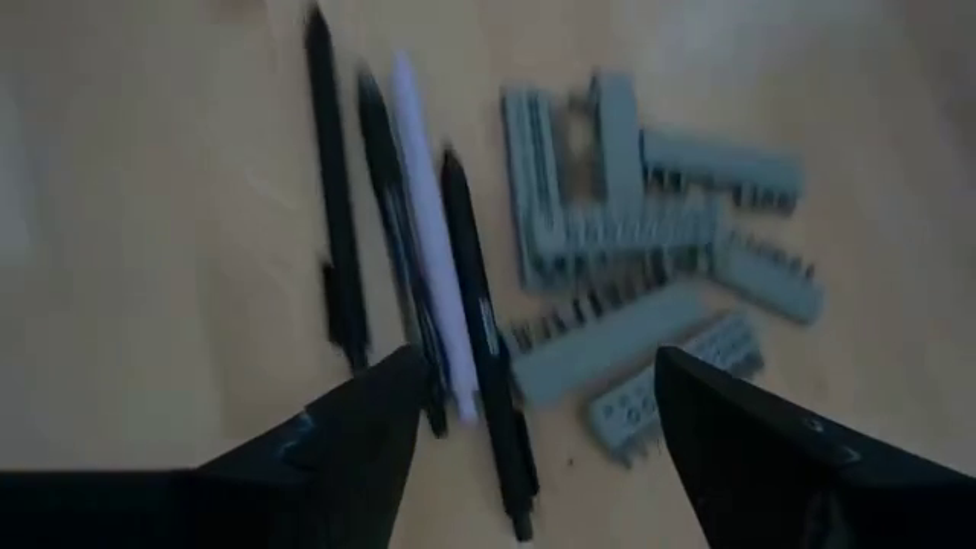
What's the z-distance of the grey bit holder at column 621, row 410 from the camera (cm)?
Approximately 18 cm.

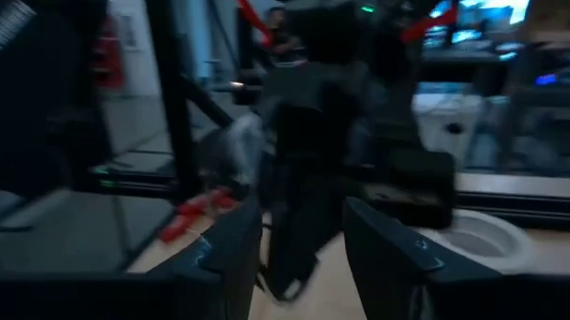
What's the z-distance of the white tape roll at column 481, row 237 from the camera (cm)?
Approximately 38 cm.

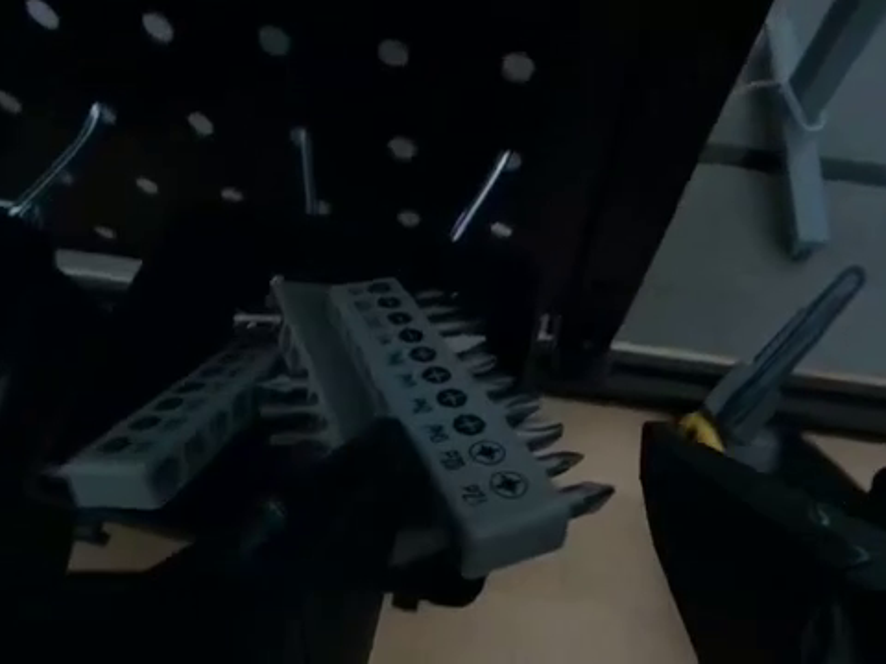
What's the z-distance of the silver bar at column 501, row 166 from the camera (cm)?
Approximately 18 cm.

